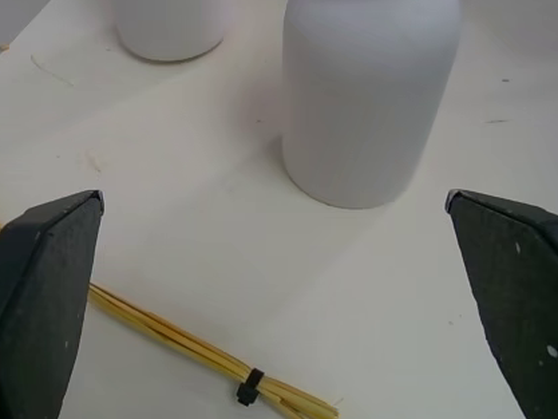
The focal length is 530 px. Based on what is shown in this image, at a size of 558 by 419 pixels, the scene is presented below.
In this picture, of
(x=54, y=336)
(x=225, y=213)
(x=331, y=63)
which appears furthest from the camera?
(x=225, y=213)

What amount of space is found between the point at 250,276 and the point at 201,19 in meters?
0.175

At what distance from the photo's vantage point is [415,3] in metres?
0.197

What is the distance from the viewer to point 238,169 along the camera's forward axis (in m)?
0.294

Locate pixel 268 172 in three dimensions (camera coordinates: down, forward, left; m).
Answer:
(-0.021, 0.294, 0.006)

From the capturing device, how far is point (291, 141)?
266 mm

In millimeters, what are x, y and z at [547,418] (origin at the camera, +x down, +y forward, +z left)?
(29, 80, -38)

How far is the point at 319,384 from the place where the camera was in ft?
0.758

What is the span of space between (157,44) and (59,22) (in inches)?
3.99

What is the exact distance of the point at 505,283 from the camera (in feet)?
0.291

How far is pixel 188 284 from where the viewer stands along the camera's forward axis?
0.836 feet

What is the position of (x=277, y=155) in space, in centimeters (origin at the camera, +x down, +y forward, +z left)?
(-3.0, 30.0, 0.1)

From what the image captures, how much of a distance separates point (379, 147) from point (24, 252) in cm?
19.5

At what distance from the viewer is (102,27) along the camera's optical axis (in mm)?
369

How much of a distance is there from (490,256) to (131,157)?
24.2 cm

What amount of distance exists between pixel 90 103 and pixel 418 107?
8.05 inches

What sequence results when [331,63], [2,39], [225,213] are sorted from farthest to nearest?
[2,39] > [225,213] > [331,63]

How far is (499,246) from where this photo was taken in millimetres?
89

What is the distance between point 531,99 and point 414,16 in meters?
0.163

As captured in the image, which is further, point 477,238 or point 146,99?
point 146,99

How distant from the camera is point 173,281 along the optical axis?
256 millimetres

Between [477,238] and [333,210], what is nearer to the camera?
[477,238]
